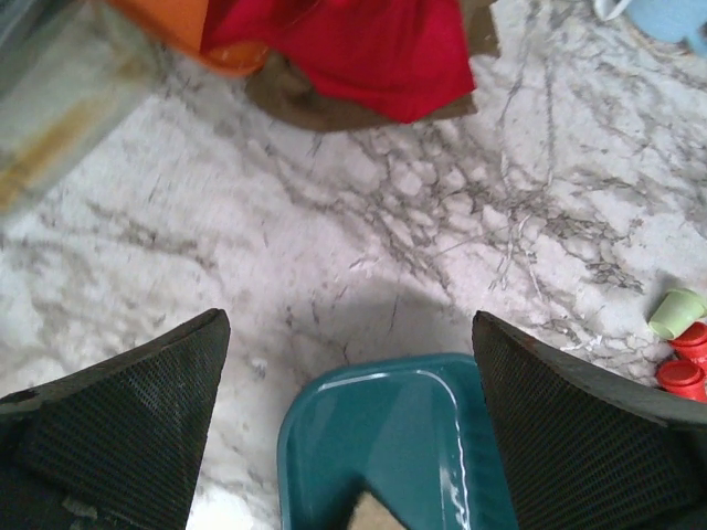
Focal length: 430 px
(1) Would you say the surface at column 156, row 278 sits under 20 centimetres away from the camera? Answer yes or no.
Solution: no
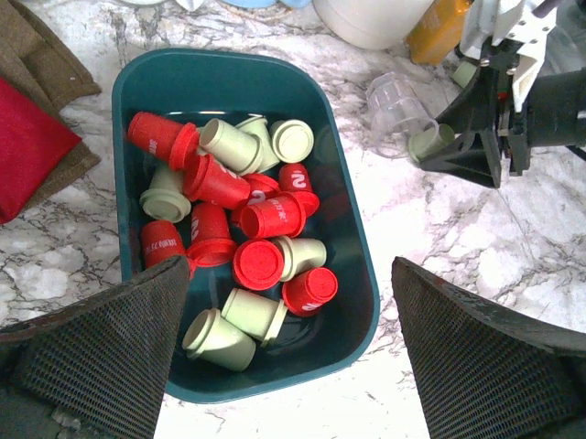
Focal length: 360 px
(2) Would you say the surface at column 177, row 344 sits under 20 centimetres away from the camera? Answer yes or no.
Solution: no
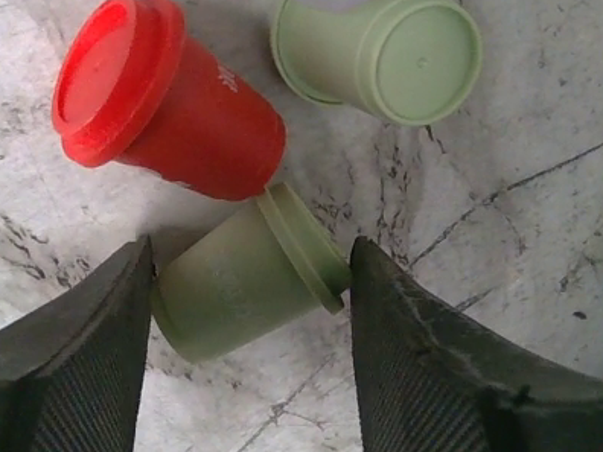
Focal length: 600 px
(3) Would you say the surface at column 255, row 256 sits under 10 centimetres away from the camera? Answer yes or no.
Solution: no
